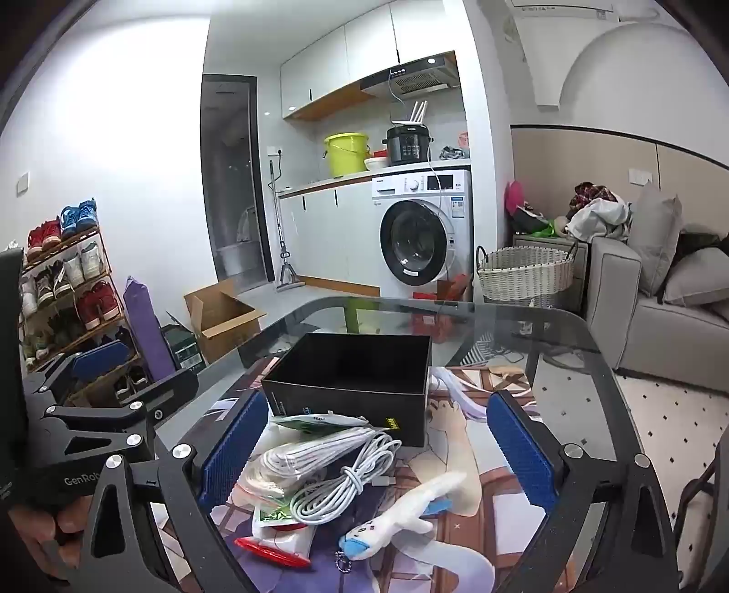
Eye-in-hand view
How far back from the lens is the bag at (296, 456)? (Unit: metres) Around 0.196 metres.
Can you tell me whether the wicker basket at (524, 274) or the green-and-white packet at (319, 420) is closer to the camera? It's the green-and-white packet.
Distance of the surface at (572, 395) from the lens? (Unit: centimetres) Looks like 31.6 centimetres.
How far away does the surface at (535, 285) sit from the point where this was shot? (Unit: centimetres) Somewhere near 103.7 centimetres.
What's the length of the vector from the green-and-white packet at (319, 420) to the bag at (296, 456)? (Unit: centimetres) About 4.6 centimetres, straight-line.
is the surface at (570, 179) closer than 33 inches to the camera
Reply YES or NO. NO
